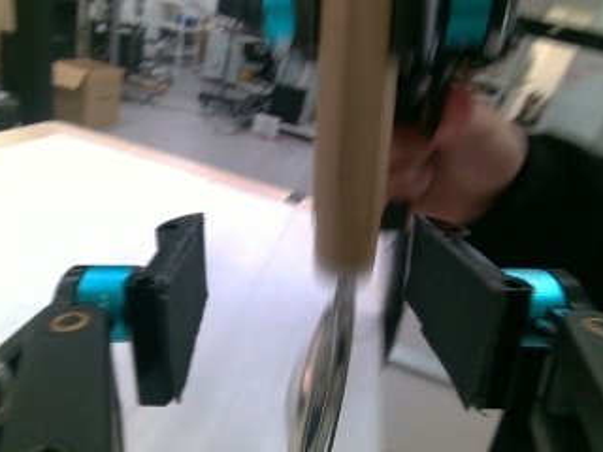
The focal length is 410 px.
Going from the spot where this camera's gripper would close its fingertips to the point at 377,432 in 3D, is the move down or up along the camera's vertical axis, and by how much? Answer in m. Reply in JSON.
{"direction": "down", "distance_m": 0.130}

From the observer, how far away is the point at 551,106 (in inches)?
132.67

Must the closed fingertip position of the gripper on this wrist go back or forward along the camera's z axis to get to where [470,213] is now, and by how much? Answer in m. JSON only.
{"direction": "forward", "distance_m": 0.128}

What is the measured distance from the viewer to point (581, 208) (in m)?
0.252

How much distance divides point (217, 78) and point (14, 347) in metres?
4.193

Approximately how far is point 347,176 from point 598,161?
0.701 feet

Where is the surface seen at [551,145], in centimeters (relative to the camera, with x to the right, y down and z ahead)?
(14.4, -4.7, 24.9)

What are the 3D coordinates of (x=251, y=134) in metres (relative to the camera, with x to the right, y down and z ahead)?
(-0.413, -0.742, 3.302)

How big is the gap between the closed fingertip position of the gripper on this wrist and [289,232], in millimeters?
391

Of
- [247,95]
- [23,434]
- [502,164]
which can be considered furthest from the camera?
[247,95]

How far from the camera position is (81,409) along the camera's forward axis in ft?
0.160

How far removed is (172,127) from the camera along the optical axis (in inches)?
115.00

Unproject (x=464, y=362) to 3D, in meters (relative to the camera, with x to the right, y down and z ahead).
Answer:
(0.031, 0.026, 0.081)

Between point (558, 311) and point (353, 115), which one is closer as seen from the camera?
point (558, 311)

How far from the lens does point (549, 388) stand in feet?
0.234

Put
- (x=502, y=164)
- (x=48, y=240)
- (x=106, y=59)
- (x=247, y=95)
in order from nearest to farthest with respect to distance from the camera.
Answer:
(x=502, y=164) → (x=48, y=240) → (x=106, y=59) → (x=247, y=95)

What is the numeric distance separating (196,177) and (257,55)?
3.592 m

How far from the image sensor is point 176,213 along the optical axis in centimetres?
46.8

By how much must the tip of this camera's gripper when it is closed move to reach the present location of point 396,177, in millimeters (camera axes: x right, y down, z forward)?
(44, -30, 83)

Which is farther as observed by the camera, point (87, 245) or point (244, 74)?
point (244, 74)

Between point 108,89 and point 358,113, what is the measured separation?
2854 millimetres

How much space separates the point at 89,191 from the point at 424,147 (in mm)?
409

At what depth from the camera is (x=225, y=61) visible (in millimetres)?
3823

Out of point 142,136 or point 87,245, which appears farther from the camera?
point 142,136

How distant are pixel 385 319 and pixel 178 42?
14.560 ft

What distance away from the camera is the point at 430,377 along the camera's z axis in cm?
34.0

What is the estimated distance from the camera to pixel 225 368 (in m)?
0.286
